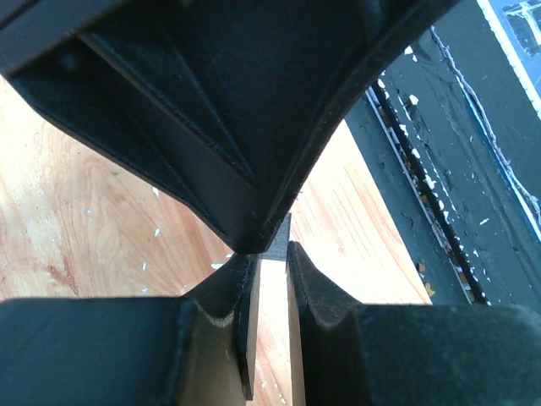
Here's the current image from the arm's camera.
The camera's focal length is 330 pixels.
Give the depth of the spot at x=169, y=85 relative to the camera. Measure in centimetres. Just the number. 6.1
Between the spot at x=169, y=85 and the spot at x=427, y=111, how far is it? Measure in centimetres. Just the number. 23.7
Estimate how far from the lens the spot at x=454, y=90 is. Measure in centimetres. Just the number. 25.5
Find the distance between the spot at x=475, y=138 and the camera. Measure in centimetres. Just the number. 25.1
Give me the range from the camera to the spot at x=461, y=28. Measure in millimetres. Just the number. 264
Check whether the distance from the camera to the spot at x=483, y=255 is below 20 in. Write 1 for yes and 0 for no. 1
